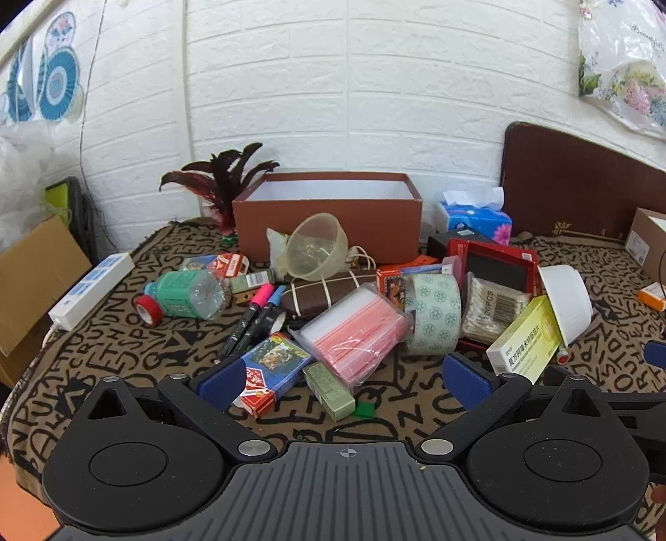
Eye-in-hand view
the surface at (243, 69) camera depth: 47.0 cm
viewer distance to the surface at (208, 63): 45.6 cm
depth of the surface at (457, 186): 58.7 cm
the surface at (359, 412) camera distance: 27.1 cm
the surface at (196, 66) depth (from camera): 45.9 cm
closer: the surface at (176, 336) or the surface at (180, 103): The surface at (176, 336)
